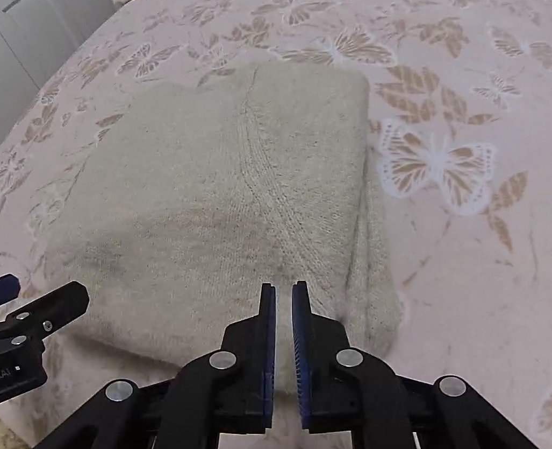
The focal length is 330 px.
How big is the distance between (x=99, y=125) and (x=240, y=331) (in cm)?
42.1

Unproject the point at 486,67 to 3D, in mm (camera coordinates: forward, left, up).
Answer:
(315, -257, 189)

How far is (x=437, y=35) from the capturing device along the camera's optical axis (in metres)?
0.37

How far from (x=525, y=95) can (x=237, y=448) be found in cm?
43.6

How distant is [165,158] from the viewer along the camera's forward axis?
22.8cm

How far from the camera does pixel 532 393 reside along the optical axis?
0.484 feet

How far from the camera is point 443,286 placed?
0.20 metres

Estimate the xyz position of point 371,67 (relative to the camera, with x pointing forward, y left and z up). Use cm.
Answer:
(34.6, -11.0, 18.1)

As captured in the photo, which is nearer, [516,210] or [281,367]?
[281,367]

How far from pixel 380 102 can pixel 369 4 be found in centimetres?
27.8

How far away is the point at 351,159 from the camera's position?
195 millimetres

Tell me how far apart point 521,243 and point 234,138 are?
227 millimetres

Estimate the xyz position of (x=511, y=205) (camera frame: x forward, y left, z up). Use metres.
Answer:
(0.221, -0.191, 0.013)

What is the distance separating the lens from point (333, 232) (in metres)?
0.17

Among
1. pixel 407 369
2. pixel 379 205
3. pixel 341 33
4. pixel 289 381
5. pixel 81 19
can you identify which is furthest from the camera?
pixel 81 19

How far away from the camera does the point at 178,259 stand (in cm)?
19.0

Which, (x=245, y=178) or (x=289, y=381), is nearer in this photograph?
(x=289, y=381)

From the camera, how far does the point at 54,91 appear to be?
527mm

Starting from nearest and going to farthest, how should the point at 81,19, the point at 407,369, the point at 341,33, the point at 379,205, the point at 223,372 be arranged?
the point at 223,372, the point at 407,369, the point at 379,205, the point at 341,33, the point at 81,19

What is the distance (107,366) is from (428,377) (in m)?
0.23

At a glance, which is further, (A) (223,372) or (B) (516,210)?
(B) (516,210)

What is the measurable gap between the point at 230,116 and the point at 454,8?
1.510ft

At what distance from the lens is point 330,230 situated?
0.17 meters
